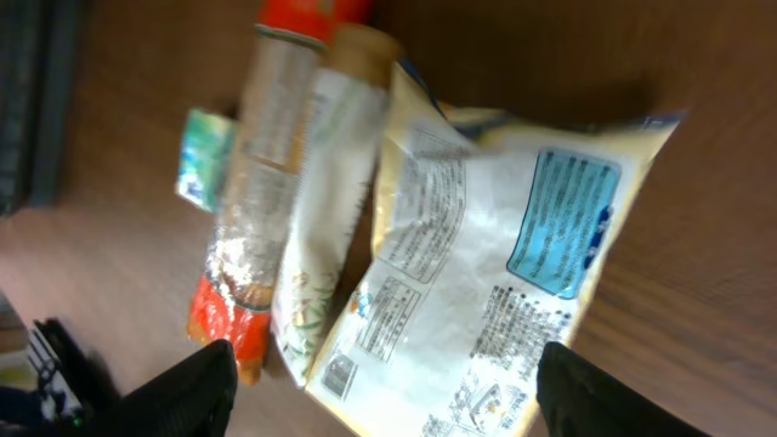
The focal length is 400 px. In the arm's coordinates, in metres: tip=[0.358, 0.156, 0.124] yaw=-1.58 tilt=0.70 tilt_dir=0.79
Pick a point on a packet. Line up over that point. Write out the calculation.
Packet: pixel (503, 205)
Spot straight below the gripper: (499, 300)
Error right in the image ≈ 0.003 m
Error up in the image ≈ 0.043 m
Image right, in the arm's axes = (cos(yaw), sin(yaw)) = (cos(-1.58), sin(-1.58)) = (-0.009, -1.000)
Image up, in the arm's axes = (-sin(yaw), cos(yaw)) = (1.000, -0.009)
Move = error right × image right + error up × image up = 0.003 × (-0.009, -1.000) + 0.043 × (1.000, -0.009) = (0.043, -0.003) m
New position = tip + move = (0.358, 0.156) + (0.043, -0.003) = (0.401, 0.153) m
Length of the move = √(0.043² + (-0.003)²) = 0.043 m
Lined up before moving (within 0.02 m)? 0.043 ≥ 0.02, so no
